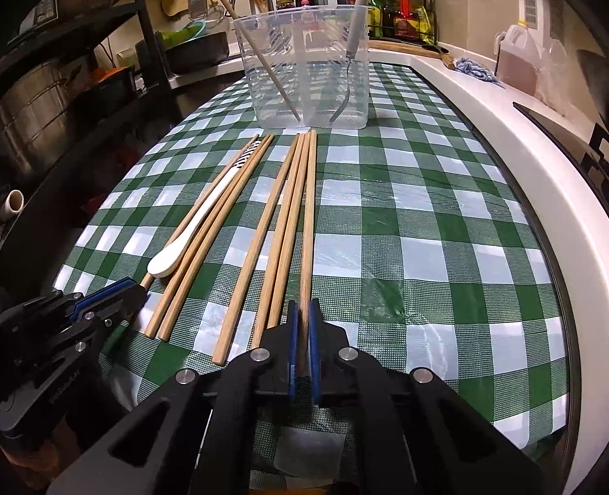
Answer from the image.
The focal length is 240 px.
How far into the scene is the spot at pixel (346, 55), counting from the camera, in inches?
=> 7.7
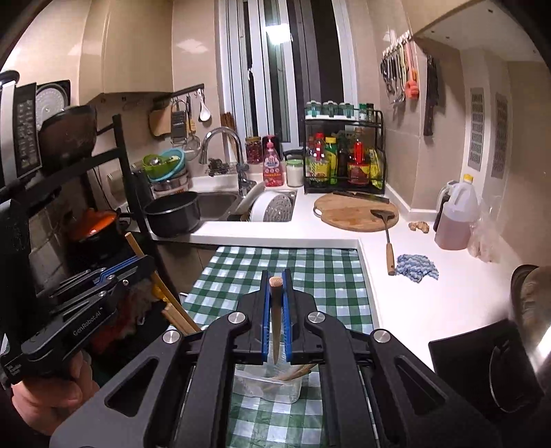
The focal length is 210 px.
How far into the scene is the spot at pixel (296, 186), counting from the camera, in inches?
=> 44.3
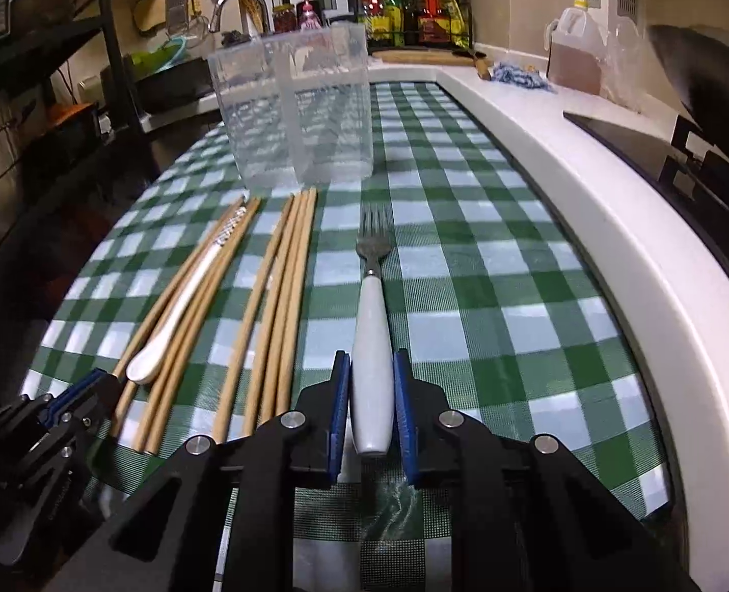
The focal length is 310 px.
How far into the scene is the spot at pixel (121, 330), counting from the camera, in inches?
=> 7.4
